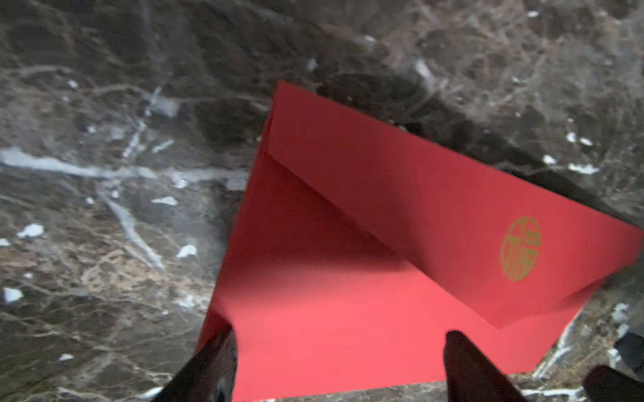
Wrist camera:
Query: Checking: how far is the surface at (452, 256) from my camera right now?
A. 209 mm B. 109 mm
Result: B.
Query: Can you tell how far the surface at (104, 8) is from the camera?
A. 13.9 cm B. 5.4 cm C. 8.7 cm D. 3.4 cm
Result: C.
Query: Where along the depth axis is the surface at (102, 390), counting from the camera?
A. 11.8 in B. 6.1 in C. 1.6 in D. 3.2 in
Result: B.
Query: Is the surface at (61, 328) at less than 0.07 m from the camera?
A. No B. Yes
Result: A.
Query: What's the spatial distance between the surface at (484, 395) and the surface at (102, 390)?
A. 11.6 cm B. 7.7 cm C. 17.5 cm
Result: C.
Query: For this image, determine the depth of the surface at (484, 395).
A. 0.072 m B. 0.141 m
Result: A.
